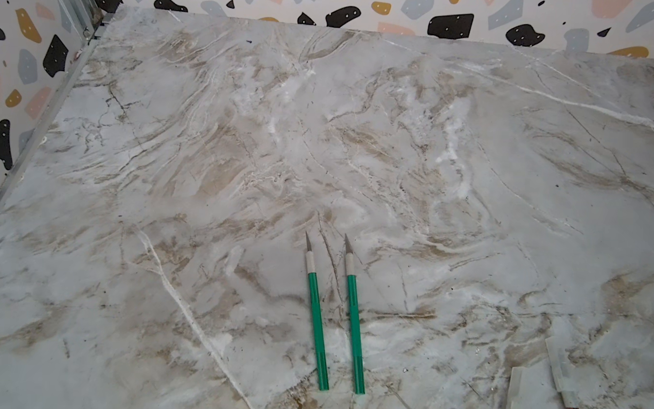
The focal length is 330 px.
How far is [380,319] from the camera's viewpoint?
0.29 metres

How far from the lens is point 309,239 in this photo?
320mm

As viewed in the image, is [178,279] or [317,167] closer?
[178,279]

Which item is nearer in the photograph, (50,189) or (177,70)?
(50,189)

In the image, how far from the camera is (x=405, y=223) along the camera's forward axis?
0.34 meters

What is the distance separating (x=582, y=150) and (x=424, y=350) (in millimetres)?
296

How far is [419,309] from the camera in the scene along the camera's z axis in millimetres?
300

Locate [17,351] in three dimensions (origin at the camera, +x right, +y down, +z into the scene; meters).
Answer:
(-0.261, 0.115, 0.225)

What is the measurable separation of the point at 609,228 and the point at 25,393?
551 millimetres

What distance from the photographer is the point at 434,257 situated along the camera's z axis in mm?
330

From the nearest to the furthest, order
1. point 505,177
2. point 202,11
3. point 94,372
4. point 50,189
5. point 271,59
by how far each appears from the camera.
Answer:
point 94,372, point 50,189, point 505,177, point 271,59, point 202,11

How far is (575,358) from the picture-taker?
0.30 meters

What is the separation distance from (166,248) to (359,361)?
20.0cm

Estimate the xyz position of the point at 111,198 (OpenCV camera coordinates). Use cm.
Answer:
(-22.5, -0.6, 31.2)

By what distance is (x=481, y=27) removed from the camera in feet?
1.72

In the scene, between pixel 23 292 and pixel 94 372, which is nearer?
pixel 94 372

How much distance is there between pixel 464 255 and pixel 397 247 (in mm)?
62

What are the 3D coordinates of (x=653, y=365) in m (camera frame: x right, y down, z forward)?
(0.263, 0.127, 0.307)

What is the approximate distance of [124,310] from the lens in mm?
258

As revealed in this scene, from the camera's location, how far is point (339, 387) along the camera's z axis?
10.04 inches

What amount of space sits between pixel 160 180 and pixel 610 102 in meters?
0.53

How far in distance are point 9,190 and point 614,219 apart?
63.1 cm

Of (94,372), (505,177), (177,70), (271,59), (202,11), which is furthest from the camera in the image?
(202,11)
